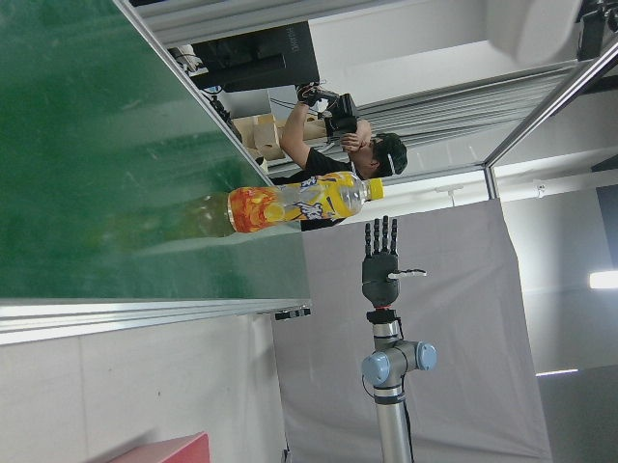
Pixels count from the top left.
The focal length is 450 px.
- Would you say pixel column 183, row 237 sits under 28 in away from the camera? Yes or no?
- yes
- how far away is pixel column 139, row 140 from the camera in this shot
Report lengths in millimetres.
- The camera is 377 mm from pixel column 139, row 140.
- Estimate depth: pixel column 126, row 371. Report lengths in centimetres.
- Looks like 68.1 cm.
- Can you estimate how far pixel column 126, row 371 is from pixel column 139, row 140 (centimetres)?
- The distance is about 44.2 cm.
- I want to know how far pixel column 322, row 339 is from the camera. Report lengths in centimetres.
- Its depth is about 165.6 cm.
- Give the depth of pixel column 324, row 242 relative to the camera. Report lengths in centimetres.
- Close to 170.8 cm.
